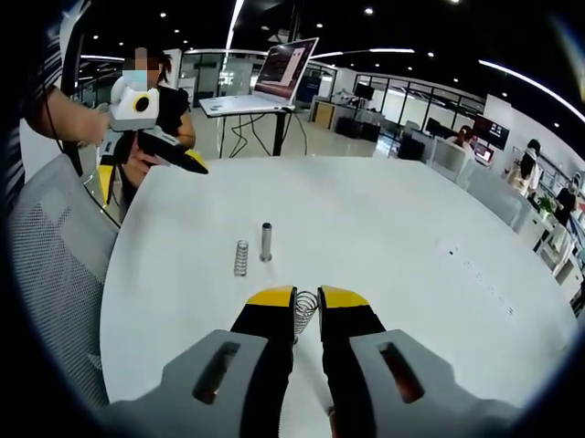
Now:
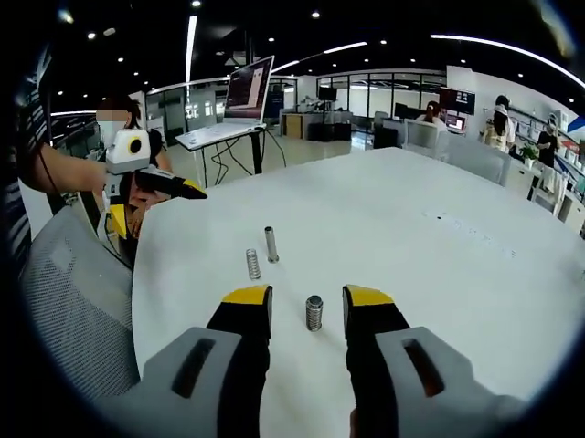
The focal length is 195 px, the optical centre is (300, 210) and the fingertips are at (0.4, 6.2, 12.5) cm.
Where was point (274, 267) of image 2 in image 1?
[264, 267]
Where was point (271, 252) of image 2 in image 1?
[264, 250]
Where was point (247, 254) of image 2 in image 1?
[238, 245]
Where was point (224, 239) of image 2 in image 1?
[219, 221]
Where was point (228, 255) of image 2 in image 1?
[218, 238]
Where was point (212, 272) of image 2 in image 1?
[196, 256]
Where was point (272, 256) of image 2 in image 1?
[265, 255]
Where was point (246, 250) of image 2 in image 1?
[238, 241]
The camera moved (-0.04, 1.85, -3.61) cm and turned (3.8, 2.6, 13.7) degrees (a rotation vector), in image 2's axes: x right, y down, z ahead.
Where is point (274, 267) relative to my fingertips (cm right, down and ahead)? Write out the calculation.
In image 1: (264, 267)
Lens distortion: small
With the camera's turn undone = (264, 267) rotated by (-3.8, -2.6, -13.7) degrees = (271, 290)
Parallax in y = 290 - 267 = 23 px
Pixels from centre = 290 - 210 = 80 px
Depth = (focal length * move down - pixels from centre * move ahead) / parallax = (195 * 1.85 - 80 * (-3.61)) / 23 = (360.75 - (-288.8)) / 23 = 649.55 / 23 = 28.2 cm
Right of the camera ≈ -3.9 cm
Down from the camera ≈ 8.8 cm
From the fingertips = (right, down, depth) - fingertips = (-3.9, 8.8, 28.2) - (0.4, 6.2, 12.5) = (-4.3, 2.6, 15.7) cm
Between the fingers? no
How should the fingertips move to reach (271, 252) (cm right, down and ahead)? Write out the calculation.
In image 1: (264, 250)
Lens distortion: small
With the camera's turn undone = (264, 250) rotated by (-3.8, -2.6, -13.7) degrees = (267, 273)
Parallax in y = 273 - 252 = 21 px
Pixels from centre = 273 - 210 = 63 px
Depth = (focal length * move down - pixels from centre * move ahead) / parallax = (195 * 1.85 - 63 * (-3.61)) / 21 = (360.75 - (-227.43)) / 21 = 588.18 / 21 = 28.0 cm
Right of the camera ≈ -4.4 cm
Down from the camera ≈ 6.3 cm
From the fingertips = (right, down, depth) - fingertips = (-4.4, 6.3, 28.0) - (0.4, 6.2, 12.5) = (-4.8, 0.1, 15.5) cm
Between the fingers? no
